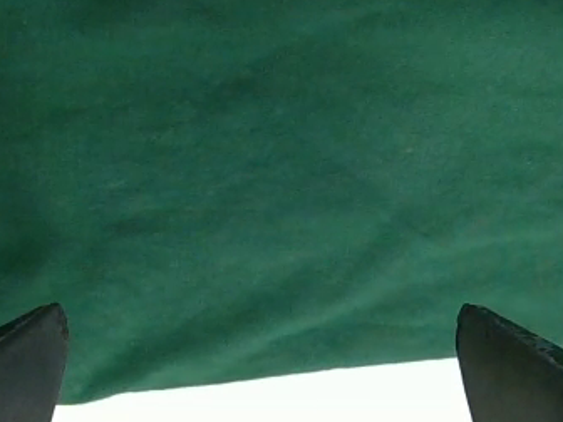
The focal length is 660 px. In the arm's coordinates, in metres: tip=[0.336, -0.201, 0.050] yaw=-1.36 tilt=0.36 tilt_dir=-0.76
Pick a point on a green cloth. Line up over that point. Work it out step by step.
Green cloth: at (278, 151)
Spot straight below the gripper: (223, 231)
Error right in the picture ≈ 0.015 m
Error up in the picture ≈ 0.022 m
Picture right, in the arm's axes = (cos(yaw), sin(yaw)) = (cos(-1.36), sin(-1.36)) = (0.209, -0.978)
Picture up, in the arm's axes = (-sin(yaw), cos(yaw)) = (0.978, 0.209)
Move = error right * picture right + error up * picture up = 0.015 * (0.209, -0.978) + 0.022 * (0.978, 0.209) = (0.025, -0.010) m
Goal = tip + move = (0.336, -0.201) + (0.025, -0.010) = (0.361, -0.211) m
Length of the move = sqrt(0.025^2 + (-0.010)^2) = 0.027 m
Lined up already (within 0.02 m)? 0.027 >= 0.02, so no
